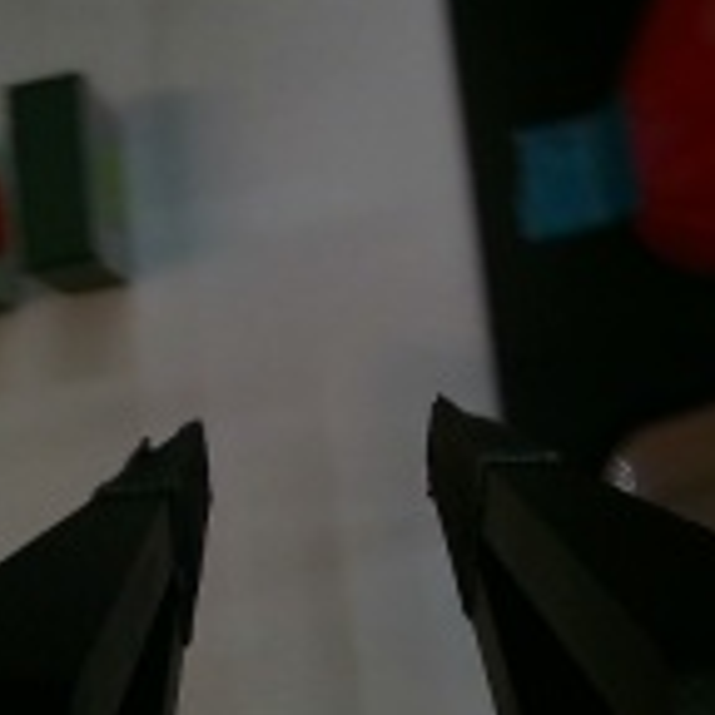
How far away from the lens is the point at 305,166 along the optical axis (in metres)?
0.23

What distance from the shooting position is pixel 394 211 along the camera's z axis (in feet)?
0.74

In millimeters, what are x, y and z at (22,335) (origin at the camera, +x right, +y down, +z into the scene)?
(-98, -5, 218)

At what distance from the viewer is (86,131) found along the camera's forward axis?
0.626 ft

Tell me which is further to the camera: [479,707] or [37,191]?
[479,707]

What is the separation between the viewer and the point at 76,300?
22.0cm

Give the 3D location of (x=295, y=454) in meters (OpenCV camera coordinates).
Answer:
(-0.018, 0.021, 0.221)

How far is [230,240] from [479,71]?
0.08 meters

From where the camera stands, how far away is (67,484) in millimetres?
217

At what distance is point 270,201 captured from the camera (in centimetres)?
22.4

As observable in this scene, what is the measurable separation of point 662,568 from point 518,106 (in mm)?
158

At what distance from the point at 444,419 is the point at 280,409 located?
3.60 inches

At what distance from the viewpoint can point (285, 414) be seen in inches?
8.72

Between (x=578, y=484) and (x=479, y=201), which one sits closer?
(x=578, y=484)

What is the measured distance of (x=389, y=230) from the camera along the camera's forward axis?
0.741 ft

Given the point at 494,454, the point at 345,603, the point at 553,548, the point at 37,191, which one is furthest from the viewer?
the point at 345,603

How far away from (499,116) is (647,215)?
0.05 metres

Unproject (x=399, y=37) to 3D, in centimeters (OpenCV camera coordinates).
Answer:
(1.2, -7.0, 22.8)

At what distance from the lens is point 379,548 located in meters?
0.22

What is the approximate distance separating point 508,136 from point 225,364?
0.312 feet

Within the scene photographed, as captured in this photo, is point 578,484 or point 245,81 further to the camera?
point 245,81

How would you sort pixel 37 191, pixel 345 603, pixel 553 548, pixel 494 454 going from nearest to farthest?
pixel 553 548 < pixel 494 454 < pixel 37 191 < pixel 345 603
